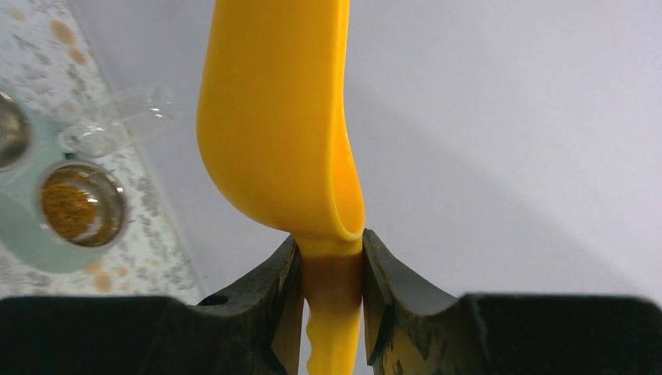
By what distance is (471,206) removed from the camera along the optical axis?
555mm

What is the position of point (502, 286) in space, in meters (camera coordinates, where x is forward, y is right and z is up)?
(0.583, 0.292, -0.165)

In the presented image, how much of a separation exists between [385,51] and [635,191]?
433mm

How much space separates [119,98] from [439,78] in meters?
0.449

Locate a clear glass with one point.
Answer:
[116,125]

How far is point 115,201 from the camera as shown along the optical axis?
525 millimetres

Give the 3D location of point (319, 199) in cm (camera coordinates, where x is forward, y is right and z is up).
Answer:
(9.7, -0.4, -0.2)

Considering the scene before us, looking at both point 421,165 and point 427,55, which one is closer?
point 427,55

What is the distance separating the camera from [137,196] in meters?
0.626

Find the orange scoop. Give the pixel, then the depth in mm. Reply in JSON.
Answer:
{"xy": [272, 117], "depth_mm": 89}

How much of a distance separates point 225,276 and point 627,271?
737 mm

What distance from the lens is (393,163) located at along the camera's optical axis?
56.0 cm

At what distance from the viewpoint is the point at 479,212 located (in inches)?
21.84

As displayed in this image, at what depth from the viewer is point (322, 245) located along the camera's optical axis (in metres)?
0.110

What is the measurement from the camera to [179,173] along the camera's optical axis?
0.676 meters

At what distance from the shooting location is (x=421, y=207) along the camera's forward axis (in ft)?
1.876

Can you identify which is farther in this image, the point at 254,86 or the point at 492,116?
the point at 492,116

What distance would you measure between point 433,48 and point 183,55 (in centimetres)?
43.4

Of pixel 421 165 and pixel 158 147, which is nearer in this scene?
pixel 421 165
